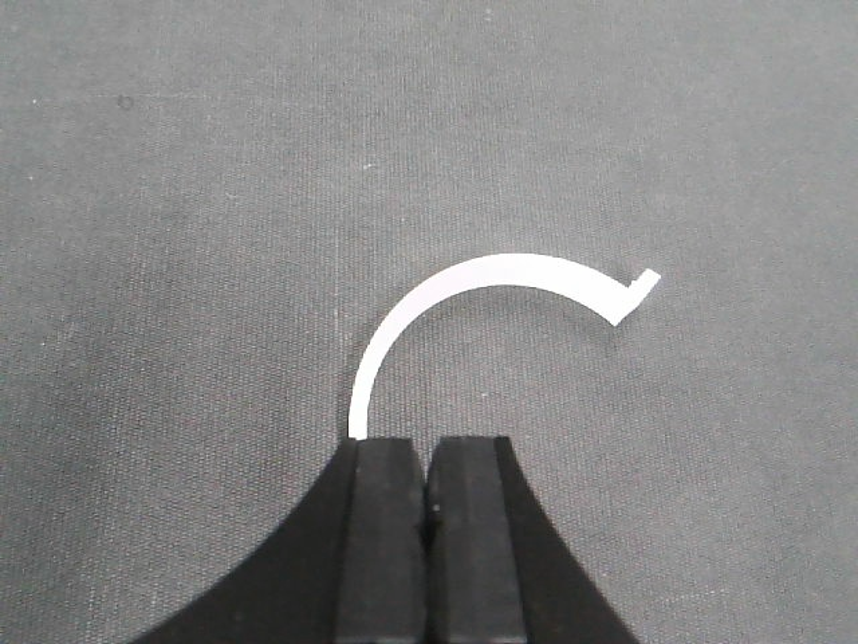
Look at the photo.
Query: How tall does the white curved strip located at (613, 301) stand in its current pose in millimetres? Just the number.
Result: 16
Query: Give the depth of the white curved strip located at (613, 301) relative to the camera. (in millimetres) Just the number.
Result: 332
